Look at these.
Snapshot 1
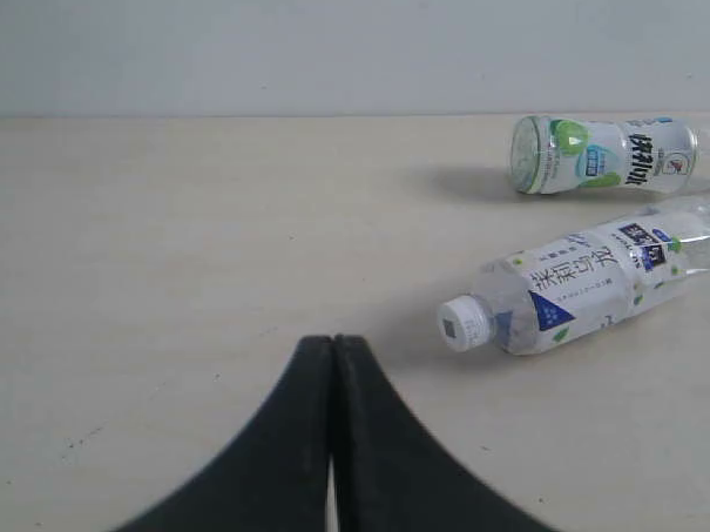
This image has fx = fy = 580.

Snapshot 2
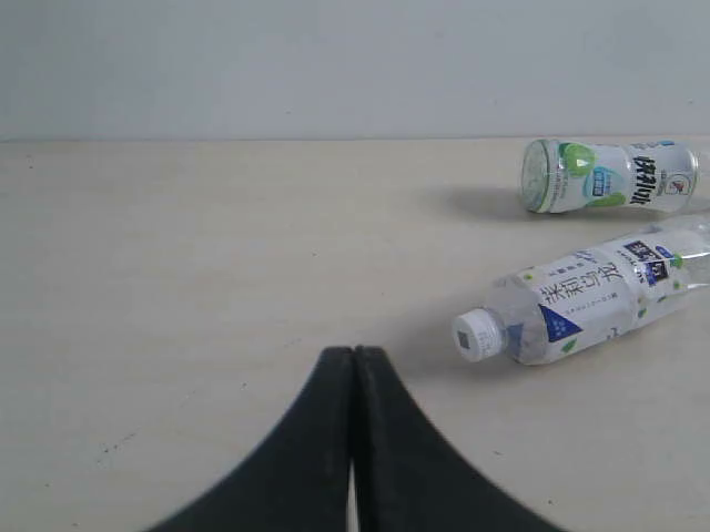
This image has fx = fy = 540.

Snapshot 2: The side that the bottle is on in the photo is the right.
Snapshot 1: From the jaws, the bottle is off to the right as seen in the photo.
